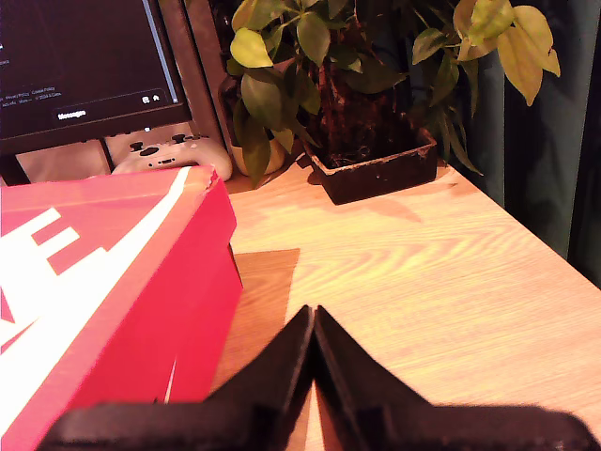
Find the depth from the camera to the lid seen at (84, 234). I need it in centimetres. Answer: Approx. 25.1 cm
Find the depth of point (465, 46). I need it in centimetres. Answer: Approx. 35.7 cm
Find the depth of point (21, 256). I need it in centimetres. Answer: Approx. 24.3 cm
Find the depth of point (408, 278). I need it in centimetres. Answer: Approx. 33.2 cm
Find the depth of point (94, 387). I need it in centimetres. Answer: Approx. 16.2 cm
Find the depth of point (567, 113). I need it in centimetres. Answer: Approx. 55.1 cm
